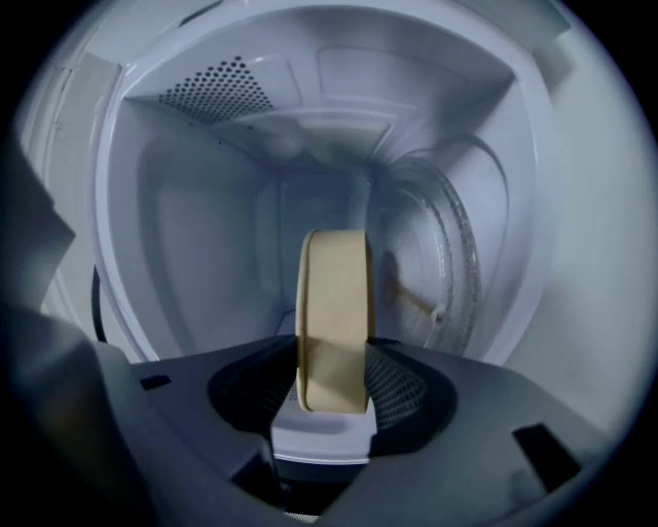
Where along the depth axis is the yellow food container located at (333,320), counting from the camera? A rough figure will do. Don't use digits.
four inches
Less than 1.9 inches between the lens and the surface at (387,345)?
no
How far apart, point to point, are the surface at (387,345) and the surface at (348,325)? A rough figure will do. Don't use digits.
one inch
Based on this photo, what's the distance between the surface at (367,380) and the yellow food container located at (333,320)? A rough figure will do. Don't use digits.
two inches
